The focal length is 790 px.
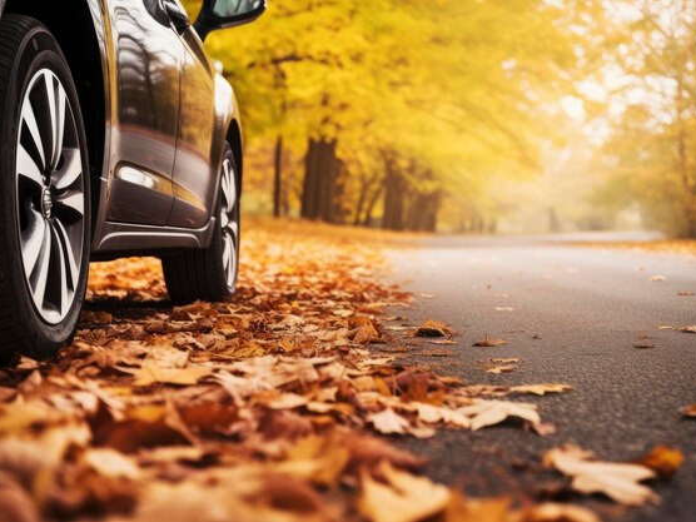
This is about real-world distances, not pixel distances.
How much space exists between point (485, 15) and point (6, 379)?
15.3 metres

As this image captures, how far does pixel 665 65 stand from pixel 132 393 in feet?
77.8

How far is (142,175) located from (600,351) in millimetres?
2128

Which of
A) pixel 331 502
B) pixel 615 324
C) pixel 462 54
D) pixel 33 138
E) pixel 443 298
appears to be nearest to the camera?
pixel 331 502

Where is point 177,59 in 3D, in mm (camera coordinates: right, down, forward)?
(-814, -959, 3774)

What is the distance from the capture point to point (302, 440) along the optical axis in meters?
1.79

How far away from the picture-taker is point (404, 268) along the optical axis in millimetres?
10325

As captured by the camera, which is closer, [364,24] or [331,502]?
[331,502]

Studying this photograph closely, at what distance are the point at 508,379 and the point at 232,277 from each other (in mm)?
2983

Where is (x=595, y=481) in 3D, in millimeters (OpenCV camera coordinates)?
(513, 457, 1651)

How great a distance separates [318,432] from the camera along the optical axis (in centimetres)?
196

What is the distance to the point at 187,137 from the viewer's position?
4.01m

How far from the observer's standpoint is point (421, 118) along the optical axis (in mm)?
21685

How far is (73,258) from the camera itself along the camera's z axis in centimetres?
284

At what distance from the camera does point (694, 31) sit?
73.3ft

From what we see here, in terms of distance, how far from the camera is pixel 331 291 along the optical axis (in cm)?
627

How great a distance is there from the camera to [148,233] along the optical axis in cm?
363

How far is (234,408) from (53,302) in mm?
1102

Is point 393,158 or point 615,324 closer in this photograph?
point 615,324

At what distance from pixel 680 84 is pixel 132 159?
2309cm

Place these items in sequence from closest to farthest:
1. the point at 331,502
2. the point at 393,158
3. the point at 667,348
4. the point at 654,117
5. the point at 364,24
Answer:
the point at 331,502, the point at 667,348, the point at 364,24, the point at 654,117, the point at 393,158

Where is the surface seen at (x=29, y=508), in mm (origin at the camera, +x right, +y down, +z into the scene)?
(-471, 367, 1171)

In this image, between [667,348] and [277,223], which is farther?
[277,223]
